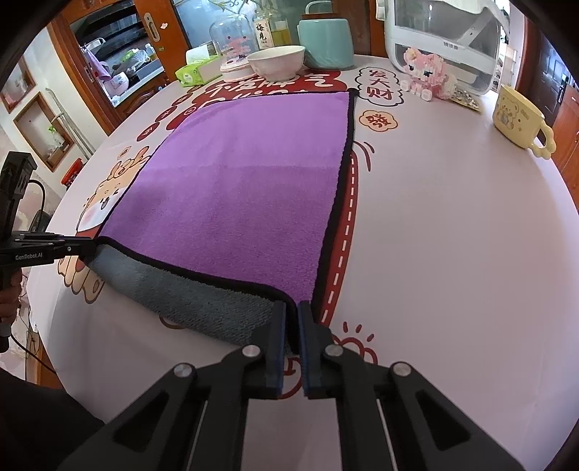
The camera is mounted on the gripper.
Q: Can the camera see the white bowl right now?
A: yes
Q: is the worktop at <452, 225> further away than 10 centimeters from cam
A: yes
